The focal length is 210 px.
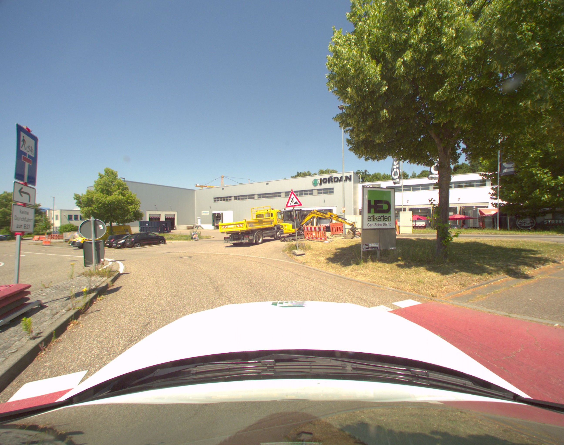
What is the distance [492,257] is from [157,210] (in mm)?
58766

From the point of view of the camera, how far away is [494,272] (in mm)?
5273

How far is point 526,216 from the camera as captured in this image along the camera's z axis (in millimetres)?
15290

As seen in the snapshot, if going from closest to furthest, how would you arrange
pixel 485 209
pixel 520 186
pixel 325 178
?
pixel 520 186, pixel 485 209, pixel 325 178

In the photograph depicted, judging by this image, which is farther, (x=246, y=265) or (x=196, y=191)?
(x=196, y=191)

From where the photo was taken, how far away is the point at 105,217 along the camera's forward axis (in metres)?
24.8

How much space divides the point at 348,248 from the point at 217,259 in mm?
6404

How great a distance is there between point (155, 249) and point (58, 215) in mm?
69033

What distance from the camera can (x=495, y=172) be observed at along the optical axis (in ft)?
52.5

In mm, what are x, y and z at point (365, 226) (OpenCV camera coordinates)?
(2674, 178, 7078)

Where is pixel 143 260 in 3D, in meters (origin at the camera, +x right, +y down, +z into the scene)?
(-7.29, 2.00, 10.79)

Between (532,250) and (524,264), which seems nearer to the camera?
(524,264)

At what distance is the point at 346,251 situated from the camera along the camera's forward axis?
31.1 feet

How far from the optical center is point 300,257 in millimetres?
8979

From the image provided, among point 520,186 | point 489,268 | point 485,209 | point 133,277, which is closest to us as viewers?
point 489,268

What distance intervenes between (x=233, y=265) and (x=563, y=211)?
21130mm

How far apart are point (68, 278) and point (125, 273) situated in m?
1.41

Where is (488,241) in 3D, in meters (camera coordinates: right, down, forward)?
(9.43, 0.94, 9.82)

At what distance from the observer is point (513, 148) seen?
6.96 m

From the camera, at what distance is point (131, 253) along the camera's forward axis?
1637cm

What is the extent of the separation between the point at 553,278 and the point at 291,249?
8.07 meters

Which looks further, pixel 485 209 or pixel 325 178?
pixel 325 178

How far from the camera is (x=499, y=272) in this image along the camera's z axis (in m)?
5.22
